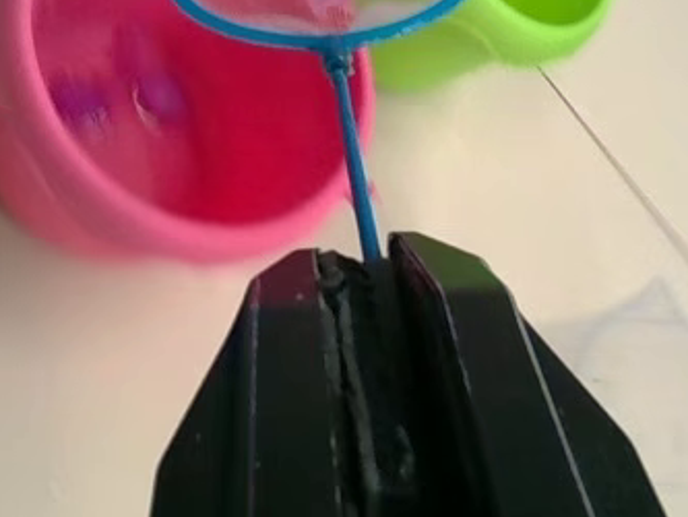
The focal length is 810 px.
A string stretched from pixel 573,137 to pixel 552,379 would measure 0.423 meters.
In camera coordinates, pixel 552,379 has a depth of 0.068 meters.
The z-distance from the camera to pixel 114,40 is 0.284 meters.
